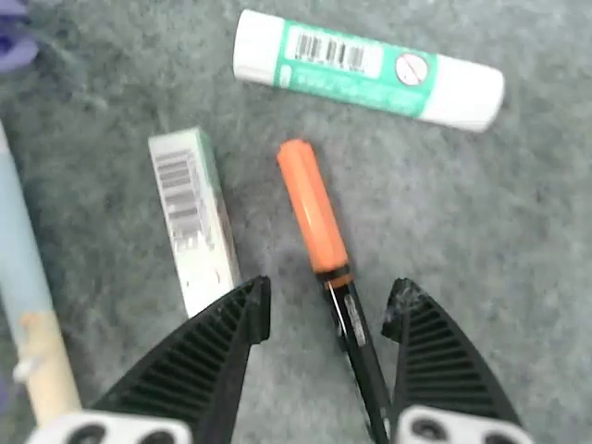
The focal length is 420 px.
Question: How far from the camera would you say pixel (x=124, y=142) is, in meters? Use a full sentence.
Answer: The distance from the camera to pixel (x=124, y=142) is 0.139 m.

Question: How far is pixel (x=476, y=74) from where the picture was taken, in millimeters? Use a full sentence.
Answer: The estimated depth of pixel (x=476, y=74) from the camera is 131 mm.

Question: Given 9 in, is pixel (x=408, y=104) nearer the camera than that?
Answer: yes

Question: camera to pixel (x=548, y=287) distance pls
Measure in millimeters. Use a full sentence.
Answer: The camera is separated from pixel (x=548, y=287) by 150 mm.

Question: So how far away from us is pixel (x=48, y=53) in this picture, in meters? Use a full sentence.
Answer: The camera sees pixel (x=48, y=53) at a depth of 0.139 m.

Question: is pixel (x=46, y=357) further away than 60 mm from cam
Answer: yes

